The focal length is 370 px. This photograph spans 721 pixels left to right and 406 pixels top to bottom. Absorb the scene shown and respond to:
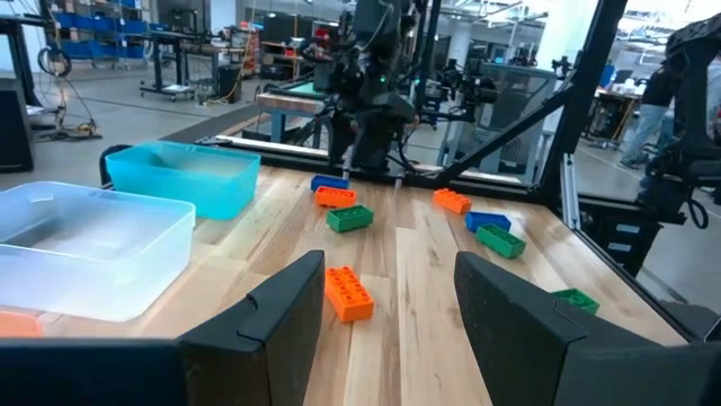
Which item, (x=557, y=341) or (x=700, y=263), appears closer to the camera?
(x=557, y=341)

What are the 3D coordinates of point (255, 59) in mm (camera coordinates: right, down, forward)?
(-1249, -1698, 4201)

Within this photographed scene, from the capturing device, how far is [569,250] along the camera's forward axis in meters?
0.564

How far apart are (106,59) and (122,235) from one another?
4943mm

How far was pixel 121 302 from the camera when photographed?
1.000ft

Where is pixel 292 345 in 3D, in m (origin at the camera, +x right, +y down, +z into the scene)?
(-0.013, 0.026, 0.069)

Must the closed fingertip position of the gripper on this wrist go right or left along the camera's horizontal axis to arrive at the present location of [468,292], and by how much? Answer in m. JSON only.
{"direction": "right", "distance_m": 0.018}

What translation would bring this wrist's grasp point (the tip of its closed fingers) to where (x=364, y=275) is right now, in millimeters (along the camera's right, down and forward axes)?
(-9, 63, 324)

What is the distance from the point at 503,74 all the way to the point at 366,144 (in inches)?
91.91

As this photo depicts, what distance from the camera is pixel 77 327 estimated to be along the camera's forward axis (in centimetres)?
30.4

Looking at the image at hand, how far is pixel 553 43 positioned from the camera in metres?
3.225

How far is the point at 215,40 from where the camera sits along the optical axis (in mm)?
4226

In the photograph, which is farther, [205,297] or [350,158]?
[350,158]

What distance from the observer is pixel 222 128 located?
369.5 cm

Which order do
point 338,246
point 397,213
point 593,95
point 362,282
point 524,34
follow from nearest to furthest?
point 362,282, point 338,246, point 397,213, point 593,95, point 524,34

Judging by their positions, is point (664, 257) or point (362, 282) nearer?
point (362, 282)

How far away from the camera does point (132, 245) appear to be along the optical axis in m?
0.419

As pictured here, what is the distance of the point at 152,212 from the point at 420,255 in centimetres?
32.9

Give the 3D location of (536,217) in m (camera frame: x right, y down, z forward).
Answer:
(0.325, 0.020, 0.681)

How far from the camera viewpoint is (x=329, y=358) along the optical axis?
0.313 metres

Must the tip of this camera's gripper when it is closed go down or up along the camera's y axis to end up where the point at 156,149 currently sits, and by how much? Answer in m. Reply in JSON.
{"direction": "up", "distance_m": 0.111}

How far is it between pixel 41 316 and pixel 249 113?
4309 millimetres

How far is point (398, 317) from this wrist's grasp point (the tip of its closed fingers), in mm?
281

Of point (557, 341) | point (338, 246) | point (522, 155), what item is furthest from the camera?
point (522, 155)

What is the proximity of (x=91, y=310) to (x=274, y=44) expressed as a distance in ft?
13.856

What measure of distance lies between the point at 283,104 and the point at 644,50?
423.0cm

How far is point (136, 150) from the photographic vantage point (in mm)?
549
